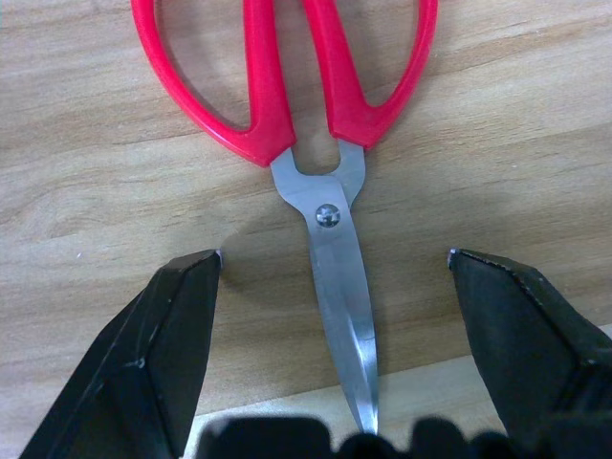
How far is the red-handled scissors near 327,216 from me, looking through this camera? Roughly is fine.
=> The z-distance from the camera to the red-handled scissors near 327,216 is 11 cm.
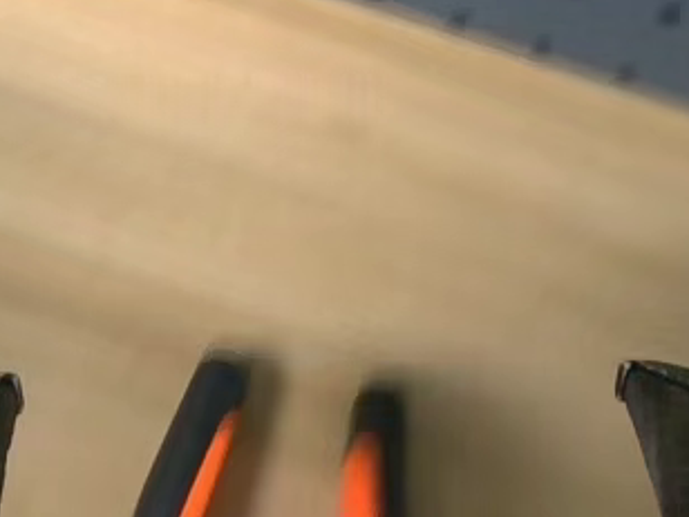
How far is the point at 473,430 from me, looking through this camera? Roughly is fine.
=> The z-distance from the camera to the point at 473,430 is 20 cm.
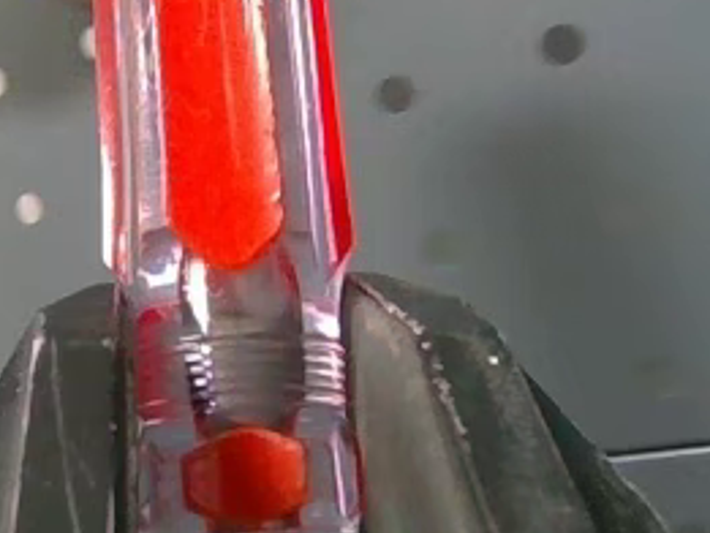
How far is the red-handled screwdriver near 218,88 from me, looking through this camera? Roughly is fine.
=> The z-distance from the camera to the red-handled screwdriver near 218,88 is 10 cm.
